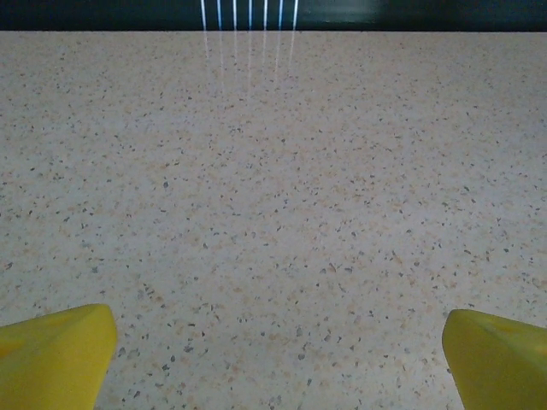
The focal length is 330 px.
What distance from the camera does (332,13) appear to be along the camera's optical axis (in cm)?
41.1

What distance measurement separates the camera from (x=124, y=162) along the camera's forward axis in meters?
0.23

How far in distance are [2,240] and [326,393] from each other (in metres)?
0.19

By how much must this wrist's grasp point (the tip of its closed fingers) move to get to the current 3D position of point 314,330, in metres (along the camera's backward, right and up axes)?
(-0.071, 0.019, -0.028)

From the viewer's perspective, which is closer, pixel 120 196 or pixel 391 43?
pixel 120 196

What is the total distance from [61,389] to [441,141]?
11.28 inches

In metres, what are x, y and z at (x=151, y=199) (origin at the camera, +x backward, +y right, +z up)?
(-0.213, -0.078, 0.003)

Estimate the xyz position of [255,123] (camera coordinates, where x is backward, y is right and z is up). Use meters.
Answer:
(-0.272, -0.014, 0.066)

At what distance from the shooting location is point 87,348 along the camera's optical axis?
0.08m

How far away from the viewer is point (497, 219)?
22.0 cm

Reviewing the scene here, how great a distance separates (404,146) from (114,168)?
0.22m

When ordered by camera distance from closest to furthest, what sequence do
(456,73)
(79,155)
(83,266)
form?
(83,266) < (79,155) < (456,73)

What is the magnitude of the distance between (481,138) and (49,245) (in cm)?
32.4

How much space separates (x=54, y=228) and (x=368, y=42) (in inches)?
14.59

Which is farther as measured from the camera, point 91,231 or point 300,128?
point 300,128

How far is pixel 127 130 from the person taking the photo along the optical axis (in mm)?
256

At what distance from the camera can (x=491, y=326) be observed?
3.03 inches

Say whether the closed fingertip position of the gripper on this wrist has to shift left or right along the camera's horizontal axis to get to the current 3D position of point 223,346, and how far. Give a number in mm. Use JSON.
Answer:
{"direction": "left", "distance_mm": 25}

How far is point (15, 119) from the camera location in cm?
25.7

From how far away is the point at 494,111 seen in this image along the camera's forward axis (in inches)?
12.06

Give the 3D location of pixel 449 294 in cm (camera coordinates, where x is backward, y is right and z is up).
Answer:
(-18.2, 9.7, -4.9)

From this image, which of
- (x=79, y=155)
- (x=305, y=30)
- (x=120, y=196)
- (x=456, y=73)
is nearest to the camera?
(x=120, y=196)

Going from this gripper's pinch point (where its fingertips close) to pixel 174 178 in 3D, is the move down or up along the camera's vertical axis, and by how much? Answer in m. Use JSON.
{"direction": "up", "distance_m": 0.052}

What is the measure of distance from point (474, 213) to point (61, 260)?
25.6 cm

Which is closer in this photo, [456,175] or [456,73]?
[456,175]

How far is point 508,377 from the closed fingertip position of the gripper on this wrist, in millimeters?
54

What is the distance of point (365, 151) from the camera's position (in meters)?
0.26
